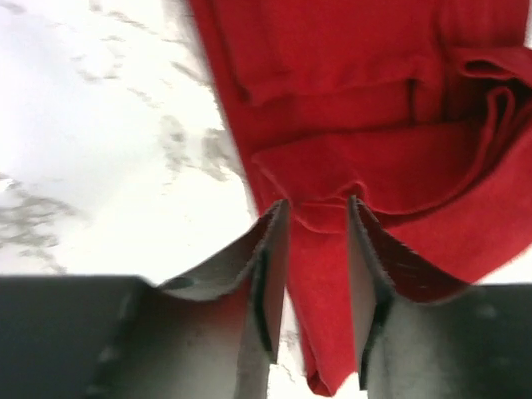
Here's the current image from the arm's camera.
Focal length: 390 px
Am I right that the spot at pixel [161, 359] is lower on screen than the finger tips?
Yes.
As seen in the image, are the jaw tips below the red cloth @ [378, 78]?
Yes.
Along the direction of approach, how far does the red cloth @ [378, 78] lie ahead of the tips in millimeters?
Something like 76 millimeters.
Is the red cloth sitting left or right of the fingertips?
Right, that's it.
